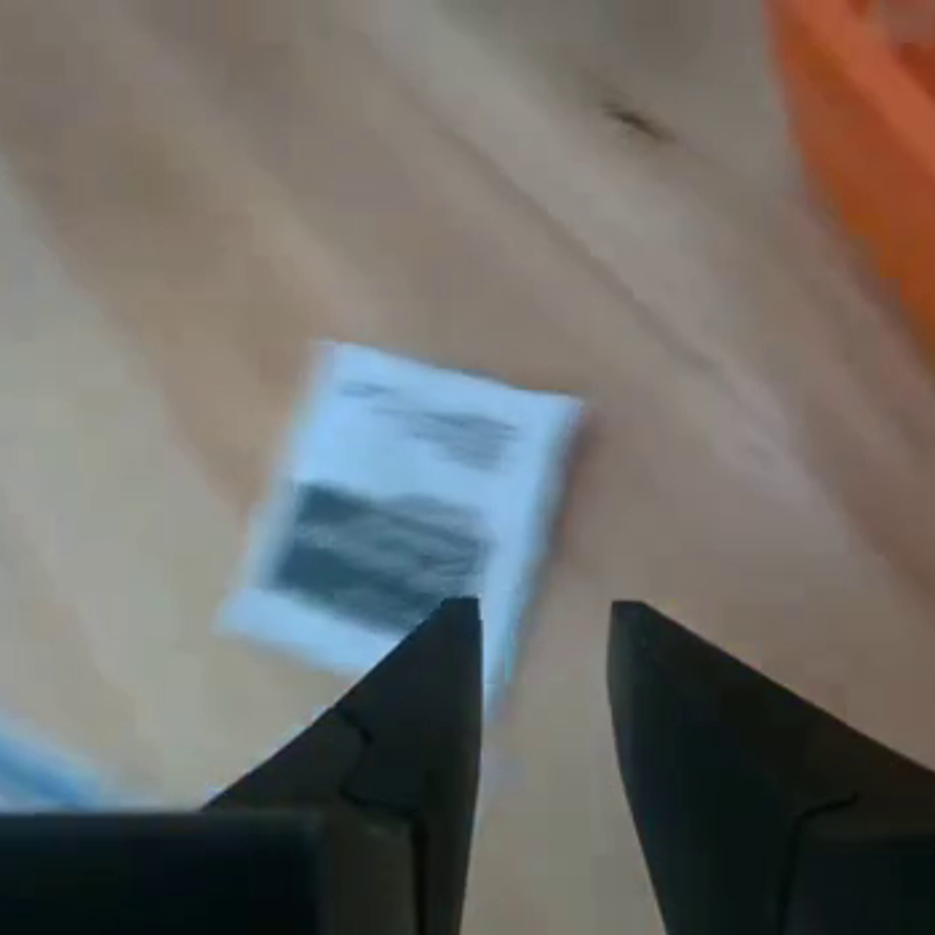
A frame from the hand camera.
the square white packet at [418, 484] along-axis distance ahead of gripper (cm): 5.3
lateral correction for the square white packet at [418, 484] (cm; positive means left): 1.9
